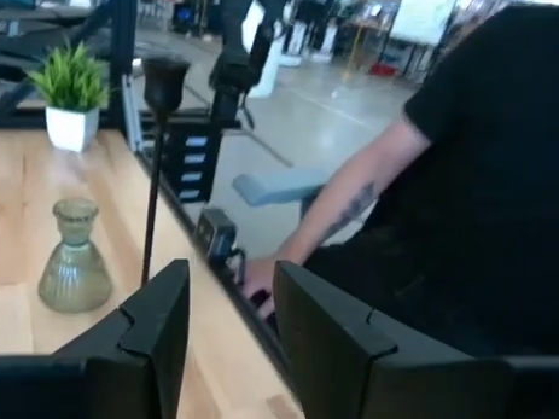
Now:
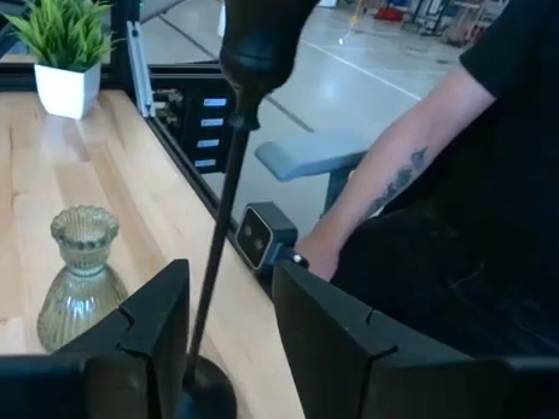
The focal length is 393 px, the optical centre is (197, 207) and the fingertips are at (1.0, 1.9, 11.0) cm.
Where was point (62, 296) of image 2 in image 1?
[57, 265]
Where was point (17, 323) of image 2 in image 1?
[24, 286]
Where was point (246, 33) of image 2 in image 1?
[152, 81]
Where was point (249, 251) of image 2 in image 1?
[203, 244]
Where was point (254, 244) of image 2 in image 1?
[205, 238]
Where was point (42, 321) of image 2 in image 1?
[42, 284]
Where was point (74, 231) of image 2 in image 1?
[67, 210]
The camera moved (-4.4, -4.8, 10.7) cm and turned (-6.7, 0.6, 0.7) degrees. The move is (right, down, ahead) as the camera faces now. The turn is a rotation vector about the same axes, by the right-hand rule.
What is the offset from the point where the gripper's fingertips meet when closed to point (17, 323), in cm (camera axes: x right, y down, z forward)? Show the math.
Match in image 1: (24, 286)
Lens distortion: small
Without the rotation = (24, 286) rotated by (6.7, -0.6, -0.7) degrees = (23, 241)
Shift in y = 241 - 323 = -82 px
Pixels from centre = 241 - 207 = 34 px
Depth = (focal length × move down - pixels from centre × move ahead) / shift = (393 × (-4.8) - 34 × 10.7) / (-82) = (-1886.4 - 363.8) / (-82) = -2250.2 / (-82) = 27.4 cm
Right of the camera ≈ -12.7 cm
Down from the camera ≈ 8.1 cm
From the fingertips = (right, down, depth) - fingertips = (-12.7, 8.1, 27.4) - (1.0, 1.9, 11.0) = (-13.7, 6.2, 16.4) cm
If I closed now, would that point be between the fingertips? no
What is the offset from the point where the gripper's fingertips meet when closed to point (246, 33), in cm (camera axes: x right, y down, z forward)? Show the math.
Match in image 1: (152, 81)
Lens distortion: small
Without the rotation = (152, 81) rotated by (6.7, -0.6, -0.7) degrees = (144, 29)
Shift in x = 144 - 246 = -102 px
Pixels from centre = 144 - 197 = -53 px
Depth = (focal length × move right - pixels from centre × move ahead) / shift = (393 × (-4.4) - (-53) × 10.7) / (-102) = (-1729.2 - (-567.1)) / (-102) = -1162.1 / (-102) = 11.4 cm
Right of the camera = (x - centre x) × depth / focal length = (246 - 197) × 11.4 / 393 = 1.4 cm
Down from the camera = (y - centre y) × depth / focal length = (33 - 207) × 11.4 / 393 = -5.0 cm
From the fingertips = (right, down, depth) - fingertips = (1.4, -5.0, 11.4) - (1.0, 1.9, 11.0) = (0.4, -6.9, 0.4) cm
If I closed now, would that point be between the fingertips? no
